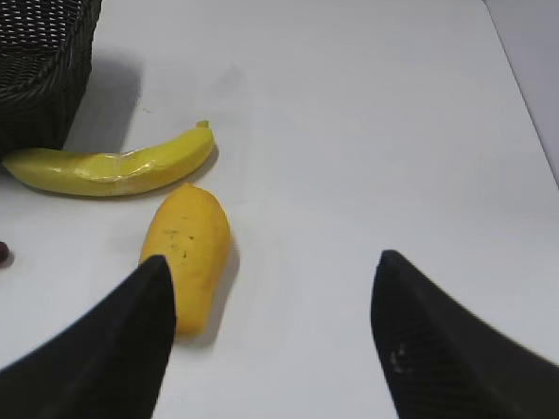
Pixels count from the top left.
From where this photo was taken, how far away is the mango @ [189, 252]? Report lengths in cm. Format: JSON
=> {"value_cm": 31.8}
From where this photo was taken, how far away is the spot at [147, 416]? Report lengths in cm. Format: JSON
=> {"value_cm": 10.0}
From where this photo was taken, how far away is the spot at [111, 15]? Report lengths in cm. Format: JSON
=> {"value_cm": 56.0}
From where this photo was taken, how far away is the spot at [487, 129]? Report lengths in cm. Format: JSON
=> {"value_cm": 49.1}
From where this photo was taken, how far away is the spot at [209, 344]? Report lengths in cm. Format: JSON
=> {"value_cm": 33.2}
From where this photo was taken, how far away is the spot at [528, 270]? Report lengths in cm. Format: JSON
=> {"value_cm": 39.2}
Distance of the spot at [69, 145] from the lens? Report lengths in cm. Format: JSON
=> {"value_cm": 43.3}
